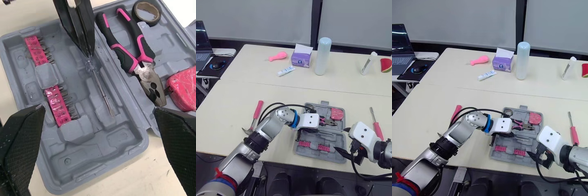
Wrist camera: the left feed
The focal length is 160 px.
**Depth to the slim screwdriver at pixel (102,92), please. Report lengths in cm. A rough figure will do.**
19 centimetres

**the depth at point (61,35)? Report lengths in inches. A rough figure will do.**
9 inches

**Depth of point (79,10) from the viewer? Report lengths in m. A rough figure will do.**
0.16 metres

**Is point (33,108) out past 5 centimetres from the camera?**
yes

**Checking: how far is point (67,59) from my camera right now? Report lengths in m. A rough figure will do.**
0.21 metres

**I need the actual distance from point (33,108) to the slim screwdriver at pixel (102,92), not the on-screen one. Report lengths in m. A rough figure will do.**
0.12 metres

